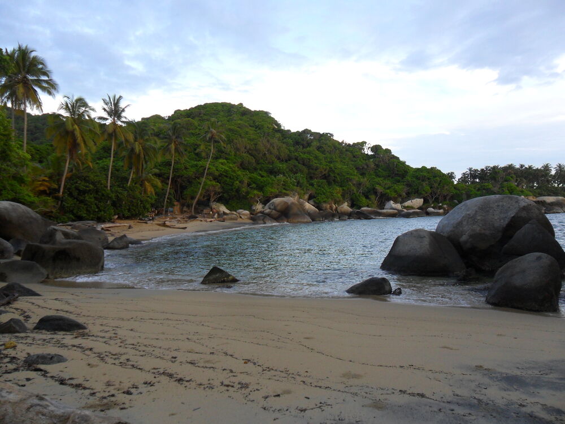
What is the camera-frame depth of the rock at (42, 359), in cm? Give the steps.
Opposite edges: (23, 361), (66, 358)
Physical size parallel to the image plane ≈ 44.2 cm
Size in the image = √((66 − 23)² + (361 − 358)²) = 43 px
Focal length ≈ 440 px
Distance = focal length × physical size ÷ size in the image = 440 × 44.2 ÷ 43 = 452.3 cm
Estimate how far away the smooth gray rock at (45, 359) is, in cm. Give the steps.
Opposite edges: (23, 361), (66, 358)
Physical size parallel to the image plane ≈ 44.2 cm
Size in the image = √((66 − 23)² + (361 − 358)²) = 43 px
Distance = focal length × physical size ÷ size in the image = 440 × 44.2 ÷ 43 = 452.3 cm
